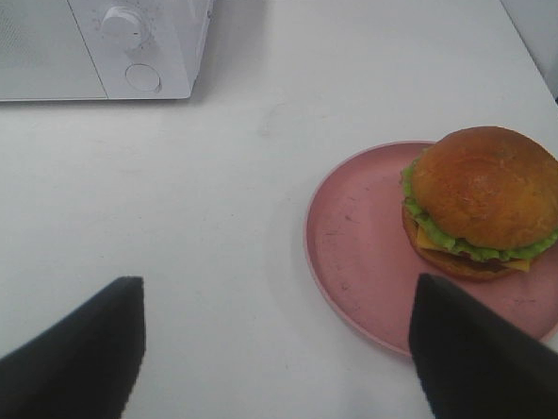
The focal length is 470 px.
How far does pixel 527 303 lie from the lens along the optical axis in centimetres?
36.1

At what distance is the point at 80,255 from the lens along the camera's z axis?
41.6cm

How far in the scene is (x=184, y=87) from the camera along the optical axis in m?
0.500

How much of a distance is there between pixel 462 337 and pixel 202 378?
0.937 ft

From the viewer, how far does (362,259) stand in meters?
0.394

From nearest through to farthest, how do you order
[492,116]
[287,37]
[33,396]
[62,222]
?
[33,396] < [62,222] < [492,116] < [287,37]

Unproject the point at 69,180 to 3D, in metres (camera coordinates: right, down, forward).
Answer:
(-0.208, -0.029, 0.469)

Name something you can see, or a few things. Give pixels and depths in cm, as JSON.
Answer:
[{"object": "burger", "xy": [484, 199], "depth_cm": 31.1}, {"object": "pink plate", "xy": [362, 253], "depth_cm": 39.8}]

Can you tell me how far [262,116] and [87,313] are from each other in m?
0.435

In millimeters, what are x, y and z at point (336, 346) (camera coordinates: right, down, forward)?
(42, 102, 357)

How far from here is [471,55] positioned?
0.567 meters

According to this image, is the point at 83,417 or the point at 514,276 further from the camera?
the point at 514,276

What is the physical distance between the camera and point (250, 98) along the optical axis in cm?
53.2

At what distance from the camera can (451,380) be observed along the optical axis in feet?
0.332

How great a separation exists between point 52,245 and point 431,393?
15.42 inches

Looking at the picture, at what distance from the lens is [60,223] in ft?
1.437

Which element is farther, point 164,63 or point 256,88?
point 256,88

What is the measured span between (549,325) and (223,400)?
236 mm
